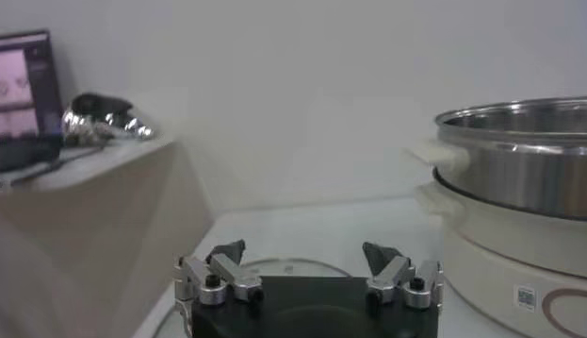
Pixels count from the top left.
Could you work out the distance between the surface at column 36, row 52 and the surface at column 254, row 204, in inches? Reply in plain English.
The direct distance between the surface at column 36, row 52 and the surface at column 254, row 204 works out to 23.0 inches.
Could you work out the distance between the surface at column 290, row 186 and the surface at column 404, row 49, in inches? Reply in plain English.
The direct distance between the surface at column 290, row 186 and the surface at column 404, row 49 works out to 15.3 inches.
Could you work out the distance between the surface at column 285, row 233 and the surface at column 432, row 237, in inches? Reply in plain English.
The direct distance between the surface at column 285, row 233 and the surface at column 432, row 237 works out to 11.2 inches.
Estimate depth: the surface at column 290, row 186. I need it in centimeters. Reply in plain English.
The distance from the camera to the surface at column 290, row 186 is 74.5 centimeters.
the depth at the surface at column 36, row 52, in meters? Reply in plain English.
Seen from the camera, the surface at column 36, row 52 lies at a depth of 0.674 meters.
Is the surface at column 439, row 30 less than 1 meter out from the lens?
yes
